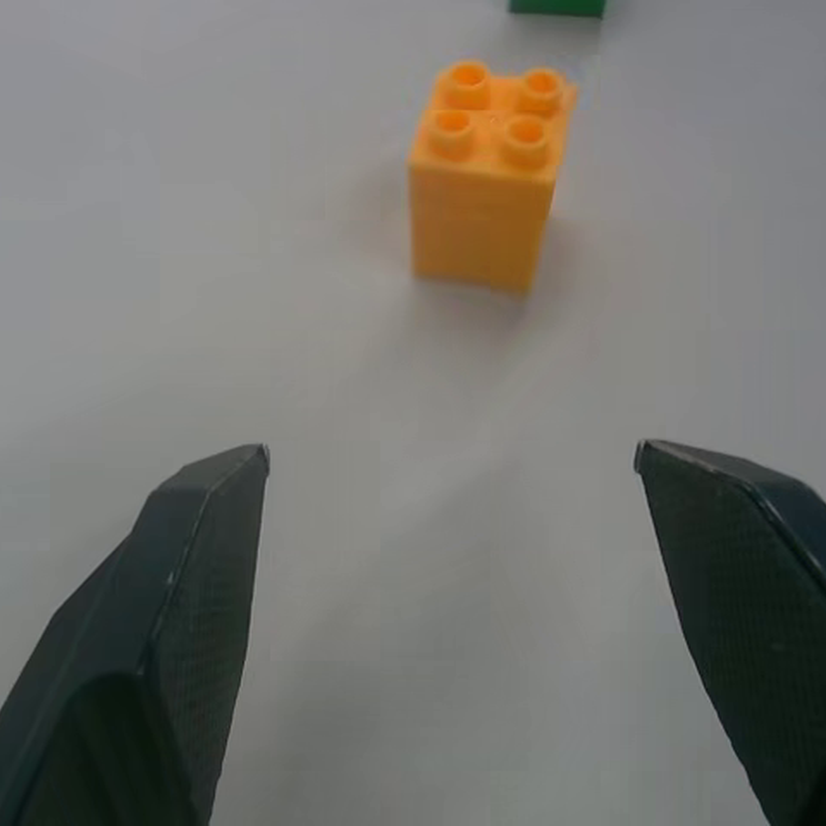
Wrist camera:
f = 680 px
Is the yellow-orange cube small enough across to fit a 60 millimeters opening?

yep

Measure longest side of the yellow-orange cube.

~48 millimeters

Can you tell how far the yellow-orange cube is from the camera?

~142 millimeters

